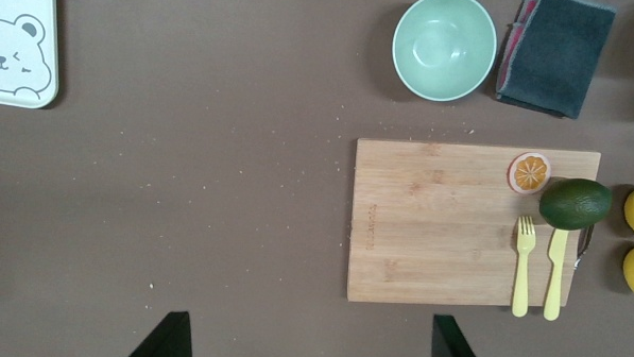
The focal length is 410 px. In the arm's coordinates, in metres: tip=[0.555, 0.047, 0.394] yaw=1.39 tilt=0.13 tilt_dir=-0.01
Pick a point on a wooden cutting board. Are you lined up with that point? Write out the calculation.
Wooden cutting board: at (438, 209)
Going straight down, the gripper lands at: (324, 148)
Offset right in the picture ≈ 0.154 m
Offset up in the picture ≈ -0.084 m
Picture right, in the arm's axes = (cos(yaw), sin(yaw)) = (cos(1.39), sin(1.39)) = (0.180, 0.984)
Picture up, in the arm's axes = (-sin(yaw), cos(yaw)) = (-0.984, 0.180)
Move = offset right · picture right + offset up · picture up = 0.154 · (0.180, 0.984) + (-0.084) · (-0.984, 0.180) = (0.110, 0.136) m
Target = tip + move = (0.555, 0.047) + (0.110, 0.136) = (0.665, 0.183) m
Distance to move = √(0.110² + 0.136²) = 0.175 m
Lined up (within 0.02 m)? 0.175 ≥ 0.02, so no
